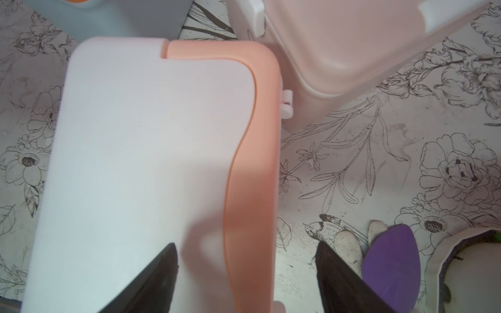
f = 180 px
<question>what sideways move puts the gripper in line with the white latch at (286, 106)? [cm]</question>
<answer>right by 2.8</answer>
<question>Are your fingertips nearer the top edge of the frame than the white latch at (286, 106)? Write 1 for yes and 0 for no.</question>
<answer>0</answer>
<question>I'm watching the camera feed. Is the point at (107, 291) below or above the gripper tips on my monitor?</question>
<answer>below</answer>
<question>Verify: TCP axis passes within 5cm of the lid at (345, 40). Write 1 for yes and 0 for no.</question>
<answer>0</answer>
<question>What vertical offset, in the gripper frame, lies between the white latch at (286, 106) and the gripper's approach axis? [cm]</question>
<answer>up by 6.0</answer>
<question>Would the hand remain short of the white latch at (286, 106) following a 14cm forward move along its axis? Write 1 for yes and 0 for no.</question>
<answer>0</answer>
